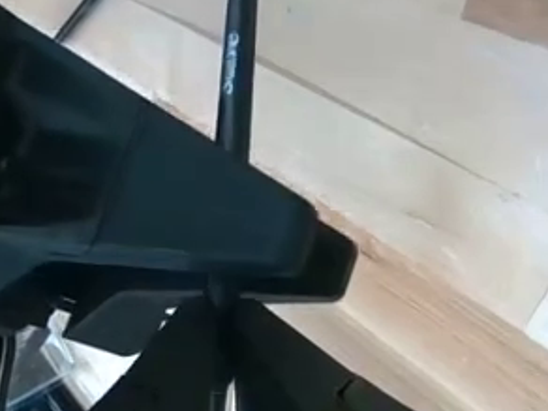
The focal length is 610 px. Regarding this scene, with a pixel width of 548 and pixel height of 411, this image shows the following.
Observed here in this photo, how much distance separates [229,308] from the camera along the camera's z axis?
0.335 feet

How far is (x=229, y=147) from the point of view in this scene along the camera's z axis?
4.19 inches

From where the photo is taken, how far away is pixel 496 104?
0.193 meters

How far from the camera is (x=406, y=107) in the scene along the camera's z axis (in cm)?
21.5

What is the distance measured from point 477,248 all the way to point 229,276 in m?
0.133

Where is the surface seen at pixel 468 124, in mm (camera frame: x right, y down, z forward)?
(59, -25, 202)

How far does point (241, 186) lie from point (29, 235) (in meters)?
0.041

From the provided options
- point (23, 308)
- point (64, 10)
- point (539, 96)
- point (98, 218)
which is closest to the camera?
point (98, 218)

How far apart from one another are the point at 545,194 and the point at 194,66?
161mm

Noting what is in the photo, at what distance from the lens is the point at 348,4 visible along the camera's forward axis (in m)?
0.216

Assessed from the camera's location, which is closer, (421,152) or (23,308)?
(23,308)

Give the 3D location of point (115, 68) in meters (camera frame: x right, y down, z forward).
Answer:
(-0.090, -0.078, 0.336)

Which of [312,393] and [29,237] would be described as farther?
[29,237]

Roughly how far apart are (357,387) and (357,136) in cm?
16.7

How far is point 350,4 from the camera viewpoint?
8.49 inches

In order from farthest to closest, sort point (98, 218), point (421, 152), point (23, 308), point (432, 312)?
point (432, 312), point (421, 152), point (23, 308), point (98, 218)

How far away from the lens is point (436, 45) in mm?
200

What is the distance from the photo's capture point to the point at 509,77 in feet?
0.616

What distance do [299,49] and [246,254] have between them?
0.514 feet

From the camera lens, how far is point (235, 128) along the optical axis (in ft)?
0.351

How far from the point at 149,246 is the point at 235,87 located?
3.1 centimetres

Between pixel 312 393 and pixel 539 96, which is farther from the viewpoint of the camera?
pixel 539 96

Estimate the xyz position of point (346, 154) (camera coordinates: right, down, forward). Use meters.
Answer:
(0.026, -0.019, 0.240)
